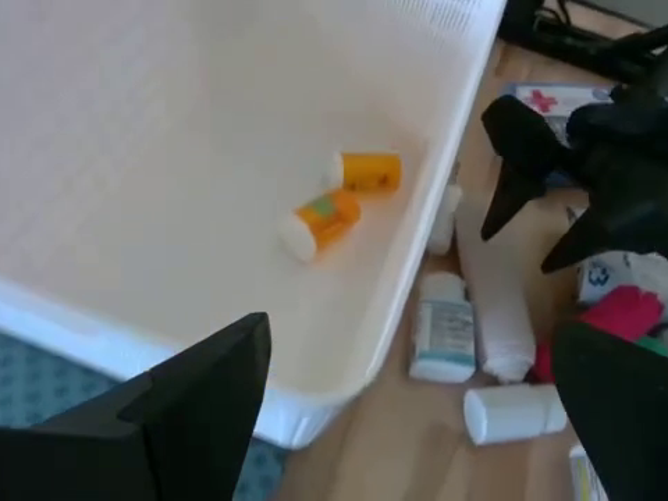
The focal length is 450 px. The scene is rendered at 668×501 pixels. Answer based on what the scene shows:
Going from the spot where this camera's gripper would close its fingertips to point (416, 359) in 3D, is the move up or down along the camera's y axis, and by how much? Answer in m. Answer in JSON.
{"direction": "down", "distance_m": 0.066}

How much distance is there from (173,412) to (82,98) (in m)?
0.441

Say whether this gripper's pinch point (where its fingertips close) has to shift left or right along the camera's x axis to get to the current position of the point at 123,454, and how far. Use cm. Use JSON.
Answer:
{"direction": "left", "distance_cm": 4.4}

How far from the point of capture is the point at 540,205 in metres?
0.490

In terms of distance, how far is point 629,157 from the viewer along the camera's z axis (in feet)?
0.917

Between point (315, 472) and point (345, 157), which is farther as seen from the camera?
point (345, 157)

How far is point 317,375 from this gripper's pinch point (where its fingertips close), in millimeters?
264

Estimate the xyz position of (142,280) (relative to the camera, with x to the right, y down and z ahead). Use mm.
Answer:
(-156, 25, 381)

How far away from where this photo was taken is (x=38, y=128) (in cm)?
39.4

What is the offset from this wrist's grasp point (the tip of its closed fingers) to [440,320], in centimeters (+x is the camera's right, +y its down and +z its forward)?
(6.9, 3.8, 25.6)

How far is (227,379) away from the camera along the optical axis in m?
0.082

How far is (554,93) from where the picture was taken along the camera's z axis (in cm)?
54.5

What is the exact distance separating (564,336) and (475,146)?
473 mm

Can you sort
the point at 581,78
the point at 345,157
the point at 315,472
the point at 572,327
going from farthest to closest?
1. the point at 581,78
2. the point at 345,157
3. the point at 315,472
4. the point at 572,327

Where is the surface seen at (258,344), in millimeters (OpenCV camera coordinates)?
(-16, 20, 96)

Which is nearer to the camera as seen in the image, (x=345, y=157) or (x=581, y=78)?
(x=345, y=157)

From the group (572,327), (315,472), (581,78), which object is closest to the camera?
(572,327)

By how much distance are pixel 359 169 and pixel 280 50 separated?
0.627 ft

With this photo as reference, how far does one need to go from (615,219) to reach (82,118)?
17.53 inches

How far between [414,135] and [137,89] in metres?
0.287

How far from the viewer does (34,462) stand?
1.66 inches

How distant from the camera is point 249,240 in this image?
41.4cm

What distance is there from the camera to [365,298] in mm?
401

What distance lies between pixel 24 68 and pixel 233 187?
181 mm

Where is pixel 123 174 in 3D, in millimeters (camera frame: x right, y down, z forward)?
(-195, -70, 435)

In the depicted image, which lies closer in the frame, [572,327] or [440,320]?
[572,327]

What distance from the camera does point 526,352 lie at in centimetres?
35.1
